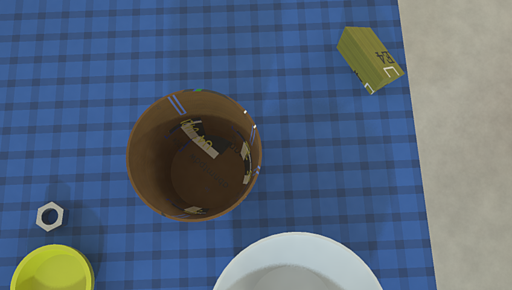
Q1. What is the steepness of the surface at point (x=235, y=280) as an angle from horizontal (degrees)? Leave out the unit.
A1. 65

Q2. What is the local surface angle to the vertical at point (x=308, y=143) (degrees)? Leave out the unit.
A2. 90

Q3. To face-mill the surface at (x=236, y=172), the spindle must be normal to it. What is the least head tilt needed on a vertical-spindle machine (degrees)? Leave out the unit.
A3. 0

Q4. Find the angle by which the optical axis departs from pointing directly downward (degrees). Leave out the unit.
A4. 13

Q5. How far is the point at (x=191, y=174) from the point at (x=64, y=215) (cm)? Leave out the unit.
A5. 10.0

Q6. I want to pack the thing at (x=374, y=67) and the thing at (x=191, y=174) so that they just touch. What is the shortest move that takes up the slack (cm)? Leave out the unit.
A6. 10.9

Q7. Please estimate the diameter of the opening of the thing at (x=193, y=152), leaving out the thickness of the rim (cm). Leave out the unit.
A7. 8.1

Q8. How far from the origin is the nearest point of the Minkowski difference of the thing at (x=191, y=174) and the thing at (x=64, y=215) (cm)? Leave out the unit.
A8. 7.7

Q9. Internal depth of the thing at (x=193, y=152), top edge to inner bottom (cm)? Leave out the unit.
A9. 7.1

